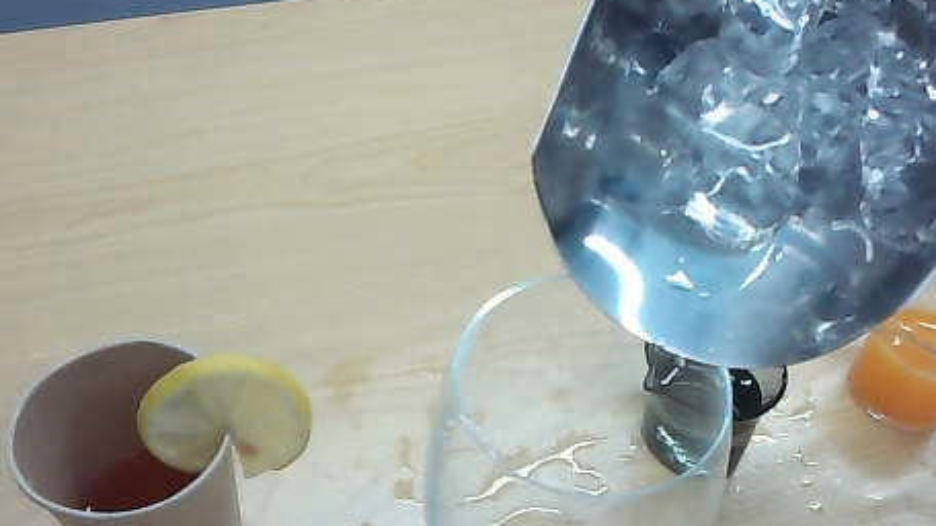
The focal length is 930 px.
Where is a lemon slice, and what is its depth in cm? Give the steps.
Position in the image: (241, 397)
Endpoints: (140, 407), (308, 419)
Apparent size = √((308 - 140)² + (419 - 407)²) = 168 px
Real size ≈ 5.6 cm
Depth = focal length × real size / apparent size = 930 × 5.6 / 168 = 31.0 cm
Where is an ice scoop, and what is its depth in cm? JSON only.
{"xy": [830, 50], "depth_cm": 23.7}
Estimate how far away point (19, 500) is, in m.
0.409
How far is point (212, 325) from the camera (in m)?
0.477
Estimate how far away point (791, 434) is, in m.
0.450
